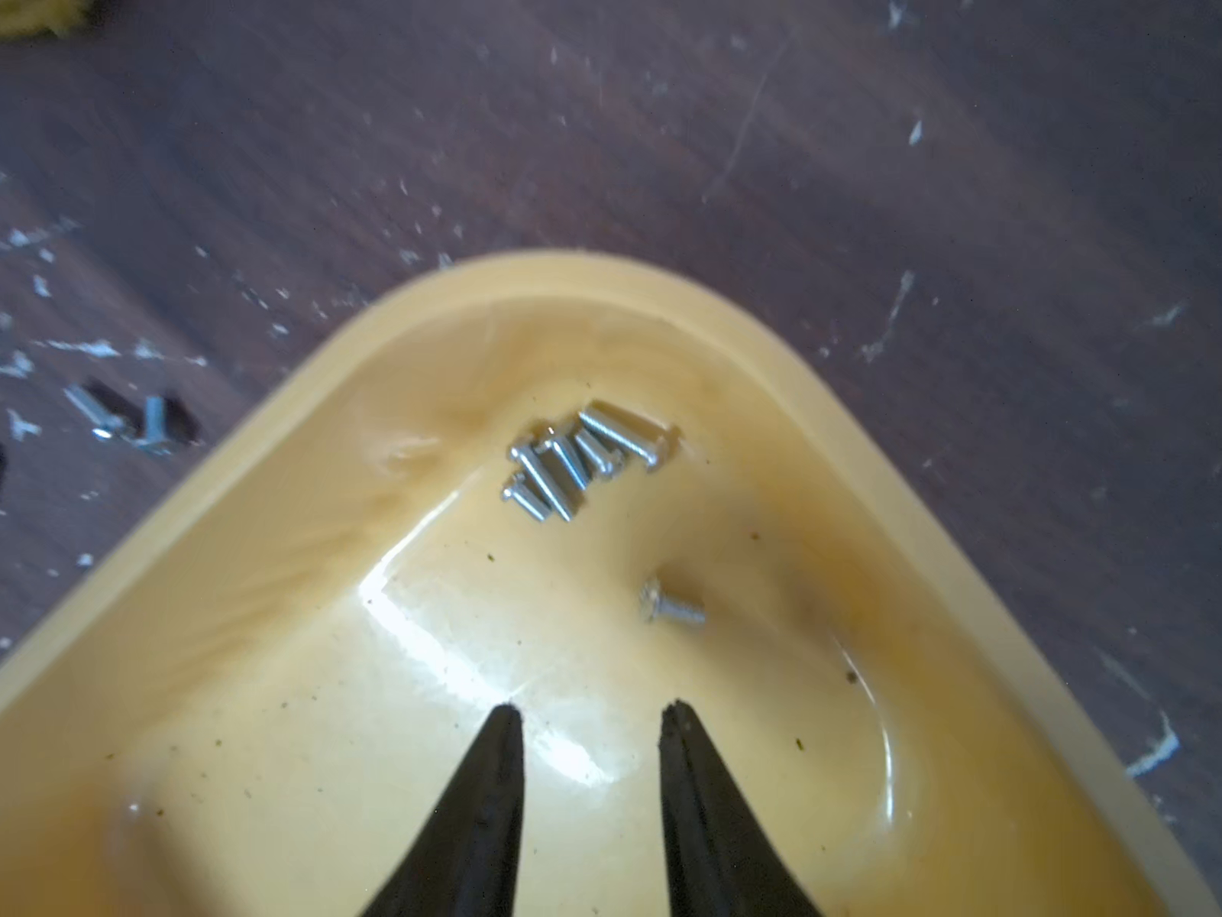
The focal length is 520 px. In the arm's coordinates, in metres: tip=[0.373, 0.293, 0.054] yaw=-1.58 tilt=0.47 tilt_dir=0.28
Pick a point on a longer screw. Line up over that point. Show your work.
Longer screw: at (524, 453)
Going straight down, the gripper lands at: (607, 653)
Offset right in the picture ≈ -0.020 m
Offset up in the picture ≈ 0.049 m
Picture right, in the arm's axes = (cos(yaw), sin(yaw)) = (cos(-1.58), sin(-1.58)) = (-0.009, -1.000)
Picture up, in the arm's axes = (-sin(yaw), cos(yaw)) = (1.000, -0.009)
Move = offset right × picture right + offset up × picture up = -0.020 × (-0.009, -1.000) + 0.049 × (1.000, -0.009) = (0.049, 0.020) m
New position = tip + move = (0.373, 0.293) + (0.049, 0.020) = (0.422, 0.313) m
Length of the move = √(0.049² + 0.020²) = 0.053 m
Lined up before the move (within 0.02 m)? 0.053 ≥ 0.02, so no
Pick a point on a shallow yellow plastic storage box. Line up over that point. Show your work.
Shallow yellow plastic storage box: at (208, 750)
Going straight down, the gripper lands at: (607, 653)
Offset right in the picture ≈ -0.122 m
Offset up in the picture ≈ -0.036 m
Picture right, in the arm's axes = (cos(yaw), sin(yaw)) = (cos(-1.58), sin(-1.58)) = (-0.009, -1.000)
Picture up, in the arm's axes = (-sin(yaw), cos(yaw)) = (1.000, -0.009)
Move = offset right × picture right + offset up × picture up = -0.122 × (-0.009, -1.000) + (-0.036) × (1.000, -0.009) = (-0.035, 0.122) m
New position = tip + move = (0.373, 0.293) + (-0.035, 0.122) = (0.338, 0.415) m
Length of the move = √((-0.035)² + 0.122²) = 0.127 m
Lined up before the move (within 0.02 m)? 0.127 ≥ 0.02, so no
